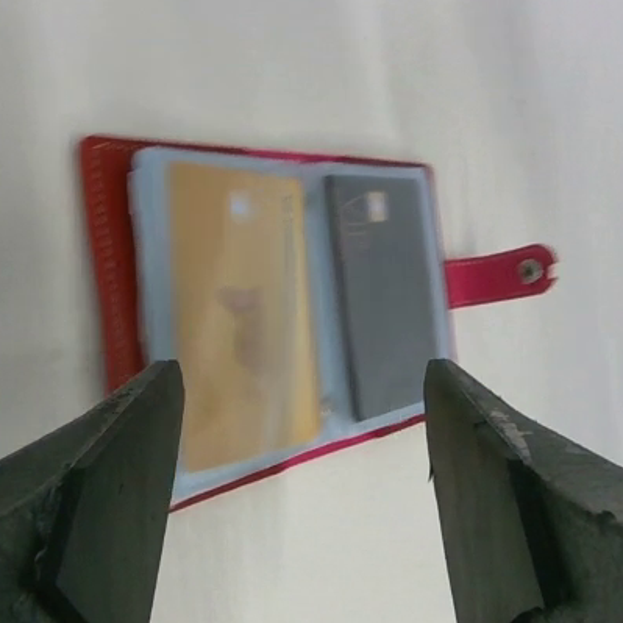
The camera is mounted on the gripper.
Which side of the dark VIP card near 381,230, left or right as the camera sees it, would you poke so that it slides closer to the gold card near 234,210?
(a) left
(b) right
b
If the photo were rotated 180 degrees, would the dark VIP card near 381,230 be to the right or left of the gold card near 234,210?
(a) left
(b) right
a
